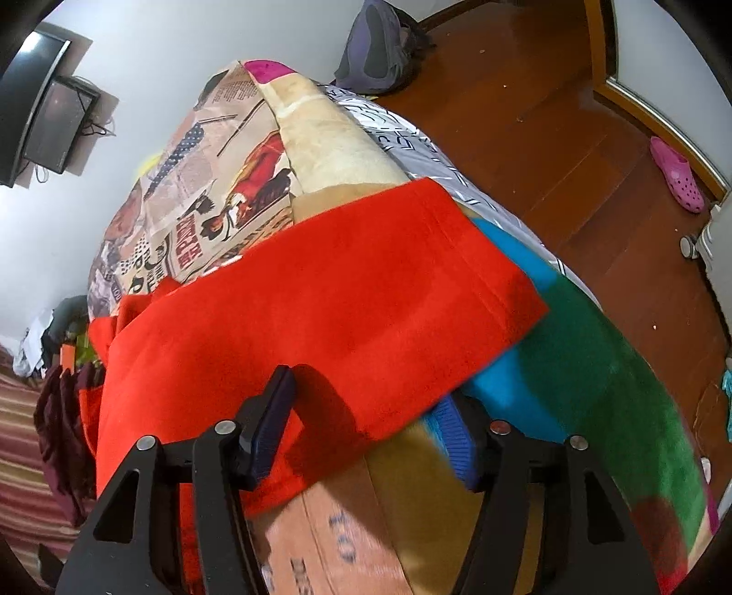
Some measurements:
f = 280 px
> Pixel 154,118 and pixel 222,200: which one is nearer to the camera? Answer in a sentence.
Pixel 222,200 is nearer the lens.
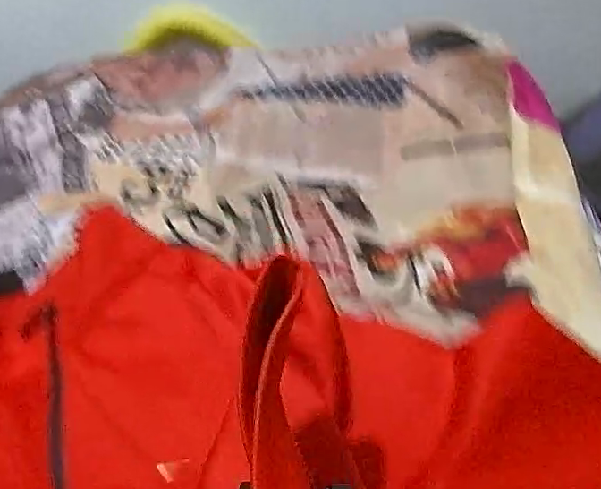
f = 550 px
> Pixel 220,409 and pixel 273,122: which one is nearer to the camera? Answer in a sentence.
Pixel 220,409 is nearer the lens.
